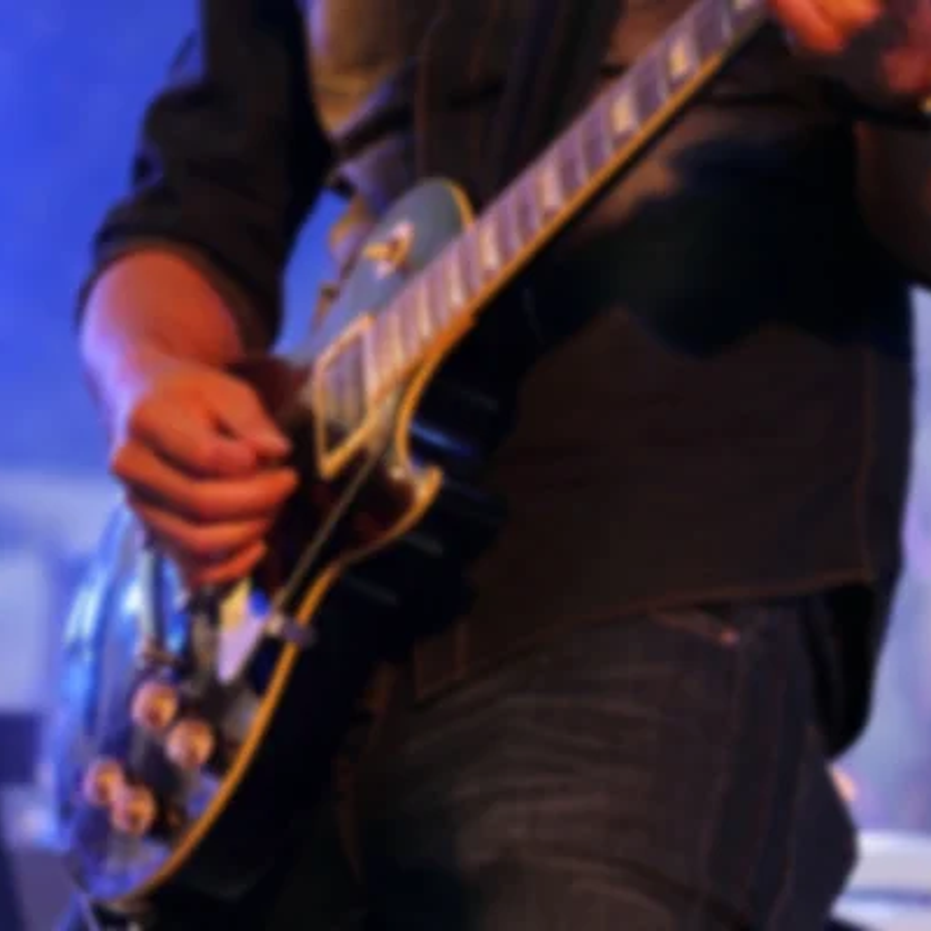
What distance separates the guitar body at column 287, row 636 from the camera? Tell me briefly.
The guitar body at column 287, row 636 sits 1.32 metres from the camera.
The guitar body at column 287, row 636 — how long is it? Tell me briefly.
End to end, the guitar body at column 287, row 636 spans about 0.41 metres.
